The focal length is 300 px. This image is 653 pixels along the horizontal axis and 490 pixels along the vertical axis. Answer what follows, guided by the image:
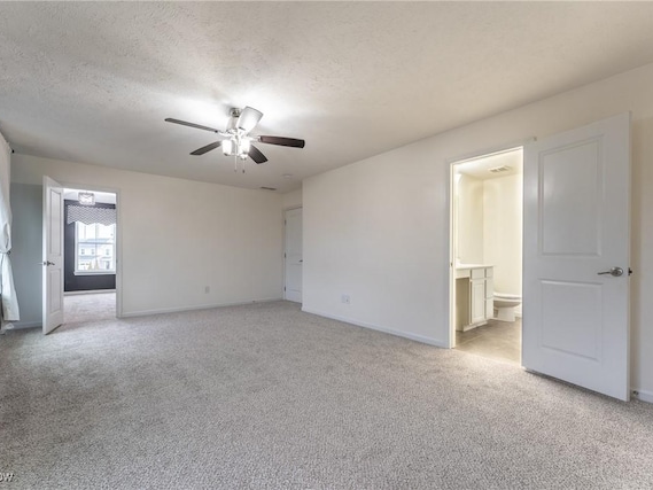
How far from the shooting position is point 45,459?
4.86ft

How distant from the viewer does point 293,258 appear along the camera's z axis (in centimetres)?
650

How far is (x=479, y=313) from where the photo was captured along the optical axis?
4308mm

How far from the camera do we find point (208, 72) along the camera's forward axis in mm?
2170

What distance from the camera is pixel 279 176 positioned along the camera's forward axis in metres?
5.19

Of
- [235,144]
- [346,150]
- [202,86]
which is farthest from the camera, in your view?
[346,150]

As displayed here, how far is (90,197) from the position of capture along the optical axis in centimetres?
691

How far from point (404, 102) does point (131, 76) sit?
2.22 metres

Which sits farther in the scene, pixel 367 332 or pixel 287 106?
pixel 367 332

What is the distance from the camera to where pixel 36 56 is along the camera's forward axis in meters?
1.97

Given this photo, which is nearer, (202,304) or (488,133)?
(488,133)

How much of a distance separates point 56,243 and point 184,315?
2032mm

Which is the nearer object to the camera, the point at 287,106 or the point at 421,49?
the point at 421,49

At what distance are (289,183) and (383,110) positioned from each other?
314cm

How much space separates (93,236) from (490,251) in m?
9.85

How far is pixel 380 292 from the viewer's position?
13.4 feet

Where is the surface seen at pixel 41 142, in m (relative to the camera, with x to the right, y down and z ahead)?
(-3.53, -1.26, 3.58)

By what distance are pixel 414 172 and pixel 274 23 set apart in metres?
2.42

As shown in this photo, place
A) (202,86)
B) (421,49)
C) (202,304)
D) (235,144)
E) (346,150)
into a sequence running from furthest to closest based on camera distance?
(202,304) → (346,150) → (235,144) → (202,86) → (421,49)

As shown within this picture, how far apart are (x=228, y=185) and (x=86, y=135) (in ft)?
8.74

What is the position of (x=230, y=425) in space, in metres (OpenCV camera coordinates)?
(-0.60, 1.11, 1.82)

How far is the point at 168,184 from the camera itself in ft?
17.2

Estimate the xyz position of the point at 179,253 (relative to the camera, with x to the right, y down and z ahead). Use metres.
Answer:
(-2.68, 0.15, 5.36)
